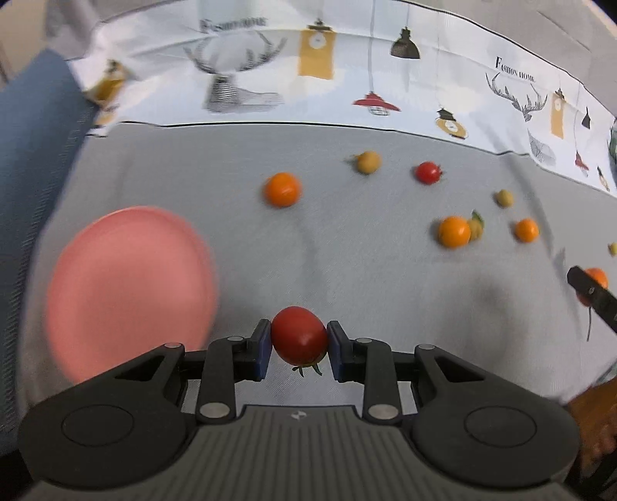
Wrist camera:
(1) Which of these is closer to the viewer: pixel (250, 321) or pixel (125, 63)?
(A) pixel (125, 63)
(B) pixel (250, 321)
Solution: (B) pixel (250, 321)
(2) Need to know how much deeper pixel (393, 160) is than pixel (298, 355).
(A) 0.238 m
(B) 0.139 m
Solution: (A) 0.238 m
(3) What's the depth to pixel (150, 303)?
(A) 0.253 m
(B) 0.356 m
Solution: (A) 0.253 m
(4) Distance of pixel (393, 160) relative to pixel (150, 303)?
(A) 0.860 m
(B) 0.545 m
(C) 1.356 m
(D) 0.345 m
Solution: (D) 0.345 m
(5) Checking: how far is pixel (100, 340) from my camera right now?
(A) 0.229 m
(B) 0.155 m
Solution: (A) 0.229 m
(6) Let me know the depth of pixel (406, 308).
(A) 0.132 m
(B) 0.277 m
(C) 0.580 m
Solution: (B) 0.277 m
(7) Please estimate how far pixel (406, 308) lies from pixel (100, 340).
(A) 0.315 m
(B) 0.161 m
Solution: (A) 0.315 m
